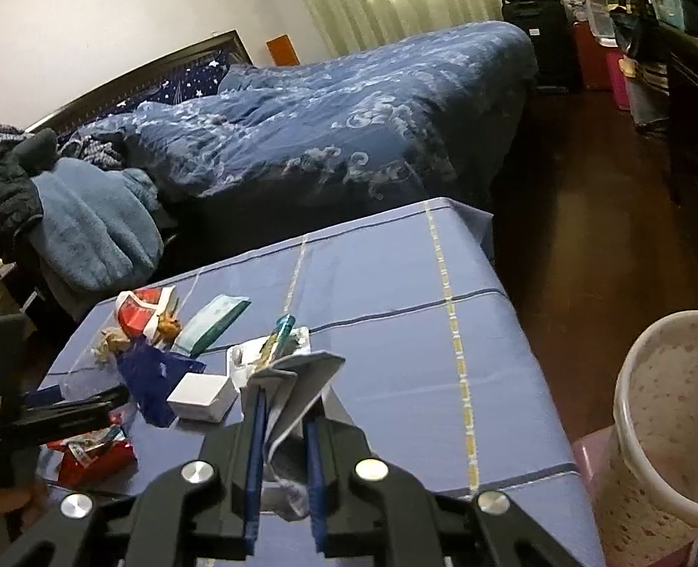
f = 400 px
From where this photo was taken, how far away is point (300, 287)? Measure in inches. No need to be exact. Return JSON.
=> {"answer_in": 16}
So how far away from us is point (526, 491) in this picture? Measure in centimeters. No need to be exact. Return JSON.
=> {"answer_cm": 18}
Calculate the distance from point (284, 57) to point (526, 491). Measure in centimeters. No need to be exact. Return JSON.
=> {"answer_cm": 348}
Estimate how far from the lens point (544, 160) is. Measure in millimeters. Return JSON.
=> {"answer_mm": 1569}
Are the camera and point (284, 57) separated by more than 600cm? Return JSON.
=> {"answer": false}
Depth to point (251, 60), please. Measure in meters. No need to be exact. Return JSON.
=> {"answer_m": 2.83}
